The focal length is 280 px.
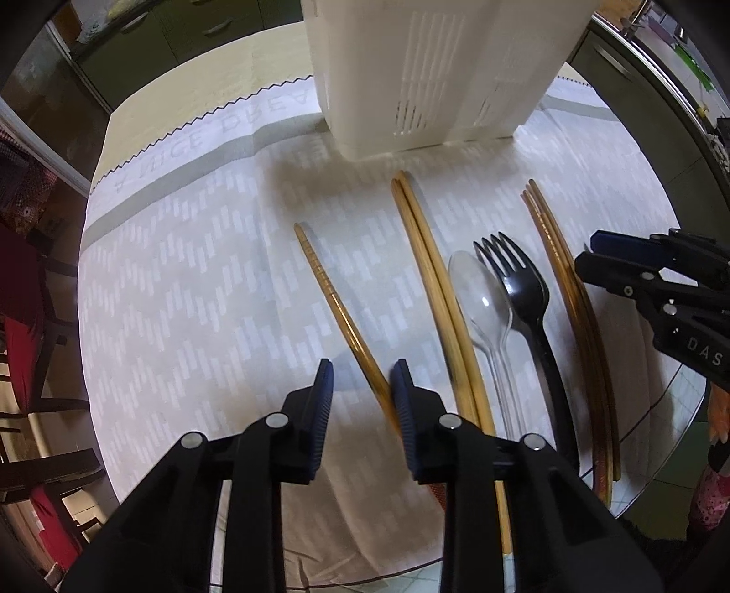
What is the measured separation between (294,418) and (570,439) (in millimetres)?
153

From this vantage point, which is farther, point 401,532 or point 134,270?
point 134,270

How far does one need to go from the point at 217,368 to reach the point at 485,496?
0.129m

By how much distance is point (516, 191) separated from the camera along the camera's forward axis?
0.484 feet

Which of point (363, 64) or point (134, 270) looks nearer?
point (363, 64)

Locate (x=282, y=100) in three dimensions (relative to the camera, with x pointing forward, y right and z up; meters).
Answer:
(0.163, -0.059, 0.148)

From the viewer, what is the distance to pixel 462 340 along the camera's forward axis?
12.8 cm

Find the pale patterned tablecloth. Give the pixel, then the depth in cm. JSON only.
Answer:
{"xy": [183, 283], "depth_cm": 13.5}

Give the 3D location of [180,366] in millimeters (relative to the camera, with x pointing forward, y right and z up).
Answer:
(126, -98, -35)

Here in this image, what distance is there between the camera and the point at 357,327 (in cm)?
13.1

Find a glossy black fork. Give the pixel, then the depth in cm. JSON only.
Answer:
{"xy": [525, 292], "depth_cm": 12.5}

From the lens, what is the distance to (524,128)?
161 mm

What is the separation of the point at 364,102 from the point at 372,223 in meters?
0.062

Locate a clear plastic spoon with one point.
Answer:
[479,297]

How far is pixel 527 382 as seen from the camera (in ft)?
0.411

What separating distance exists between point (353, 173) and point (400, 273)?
0.210ft

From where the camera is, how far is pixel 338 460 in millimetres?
118

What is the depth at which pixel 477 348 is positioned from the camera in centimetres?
12.9

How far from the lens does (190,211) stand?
5.69 inches

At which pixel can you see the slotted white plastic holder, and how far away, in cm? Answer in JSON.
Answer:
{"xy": [438, 69], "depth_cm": 8.9}

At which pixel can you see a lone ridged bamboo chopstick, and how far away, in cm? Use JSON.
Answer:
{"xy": [338, 306], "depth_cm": 13.3}

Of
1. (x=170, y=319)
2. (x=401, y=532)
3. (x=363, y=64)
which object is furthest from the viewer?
(x=170, y=319)
